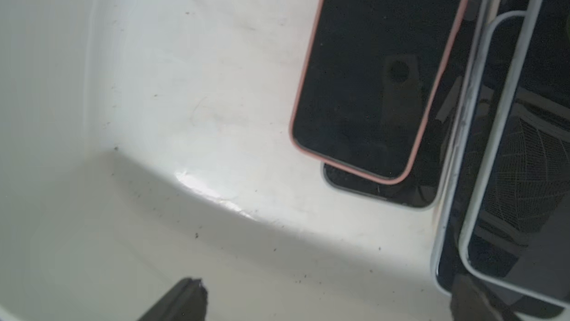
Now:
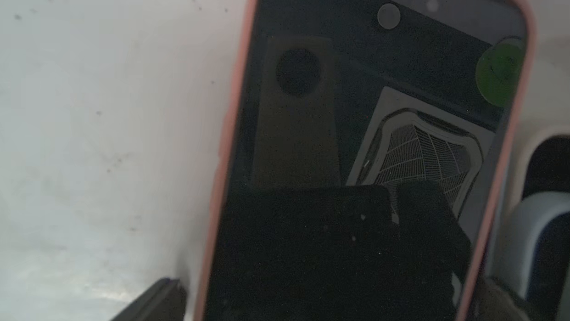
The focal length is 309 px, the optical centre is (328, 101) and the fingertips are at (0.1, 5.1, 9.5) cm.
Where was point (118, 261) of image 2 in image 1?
[274, 39]
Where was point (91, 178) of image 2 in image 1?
out of view
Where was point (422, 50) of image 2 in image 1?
out of view
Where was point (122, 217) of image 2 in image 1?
[278, 18]
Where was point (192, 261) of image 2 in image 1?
[306, 39]
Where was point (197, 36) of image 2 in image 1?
out of view
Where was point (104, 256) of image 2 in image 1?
[268, 36]
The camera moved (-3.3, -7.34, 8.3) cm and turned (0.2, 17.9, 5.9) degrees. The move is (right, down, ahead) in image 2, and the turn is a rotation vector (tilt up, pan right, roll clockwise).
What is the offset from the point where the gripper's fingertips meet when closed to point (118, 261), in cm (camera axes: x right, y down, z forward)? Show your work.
Match in image 1: (274, 39)
Lens distortion: small, but non-square pixels can throw off triangulation
Depth by eye ≈ 9.3 cm
Right of the camera ≈ -6.4 cm
Down from the camera ≈ 4.5 cm
Offset = (right, down, depth) − fingertips = (-6.4, 4.5, 9.3) − (0.1, 5.1, 9.5) = (-6.5, -0.6, -0.2) cm
Between the fingers? no
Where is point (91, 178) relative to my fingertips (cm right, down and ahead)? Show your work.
Match in image 1: out of view, so can't triangulate
Depth by eye ≈ 8.8 cm
Right of the camera ≈ -6.8 cm
Down from the camera ≈ 2.0 cm
Offset = (right, down, depth) − fingertips = (-6.8, 2.0, 8.8) − (0.1, 5.1, 9.5) = (-6.9, -3.1, -0.7) cm
Between the fingers? no
